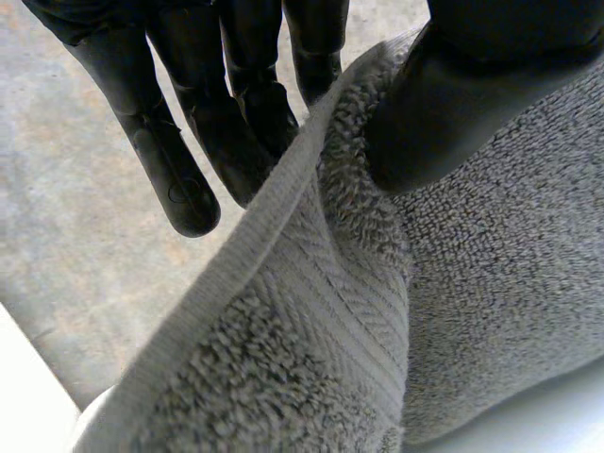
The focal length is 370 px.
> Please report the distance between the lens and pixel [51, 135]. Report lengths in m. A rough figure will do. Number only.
0.57
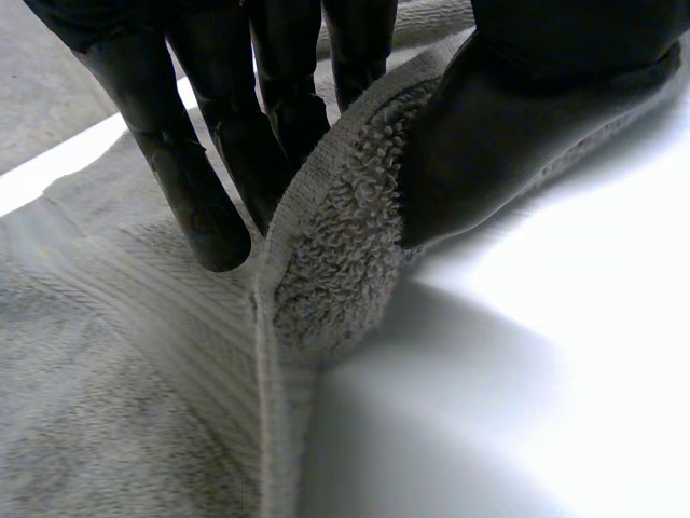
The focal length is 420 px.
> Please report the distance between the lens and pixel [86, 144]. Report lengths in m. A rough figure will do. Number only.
0.53
